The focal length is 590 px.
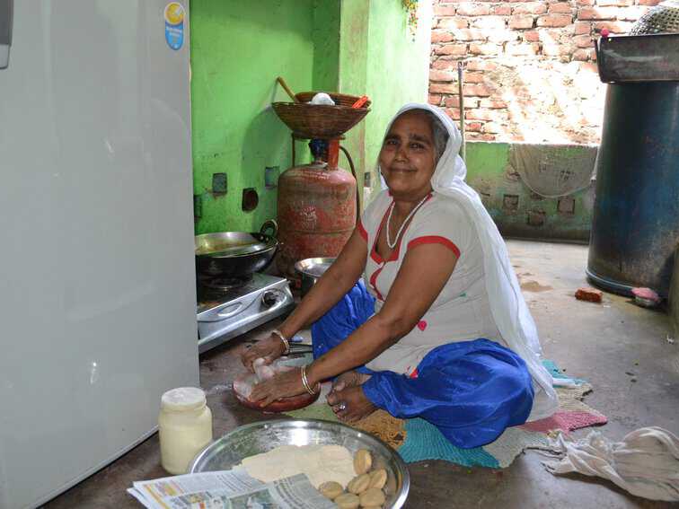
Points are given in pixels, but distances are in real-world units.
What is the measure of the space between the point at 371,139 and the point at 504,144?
136 cm

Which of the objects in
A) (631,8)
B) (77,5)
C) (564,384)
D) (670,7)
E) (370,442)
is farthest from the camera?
(631,8)

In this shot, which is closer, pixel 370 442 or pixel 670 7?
pixel 370 442

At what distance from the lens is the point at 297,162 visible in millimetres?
3931

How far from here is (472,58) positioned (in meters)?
5.92

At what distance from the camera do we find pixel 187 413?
1.61 metres

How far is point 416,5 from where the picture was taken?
219 inches

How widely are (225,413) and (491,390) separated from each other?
927 millimetres

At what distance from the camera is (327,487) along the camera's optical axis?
145cm

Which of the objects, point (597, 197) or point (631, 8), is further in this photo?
point (631, 8)

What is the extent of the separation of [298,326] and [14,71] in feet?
3.85

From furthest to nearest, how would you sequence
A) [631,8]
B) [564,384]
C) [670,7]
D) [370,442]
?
[631,8], [670,7], [564,384], [370,442]

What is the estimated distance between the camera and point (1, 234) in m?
1.29

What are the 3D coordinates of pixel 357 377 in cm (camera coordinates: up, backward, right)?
(-44, -210, 7)

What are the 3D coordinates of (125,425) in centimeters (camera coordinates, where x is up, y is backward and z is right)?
(-49, -171, -62)

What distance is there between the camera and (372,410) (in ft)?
6.41

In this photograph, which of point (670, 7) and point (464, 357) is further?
point (670, 7)

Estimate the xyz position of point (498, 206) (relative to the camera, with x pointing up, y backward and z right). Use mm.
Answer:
(450, -5586, 1498)

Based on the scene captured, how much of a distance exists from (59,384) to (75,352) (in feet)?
0.28

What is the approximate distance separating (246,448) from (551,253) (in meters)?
3.81

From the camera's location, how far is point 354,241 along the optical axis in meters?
2.15

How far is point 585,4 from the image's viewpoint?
5554 millimetres

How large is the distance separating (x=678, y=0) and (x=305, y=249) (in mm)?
2571
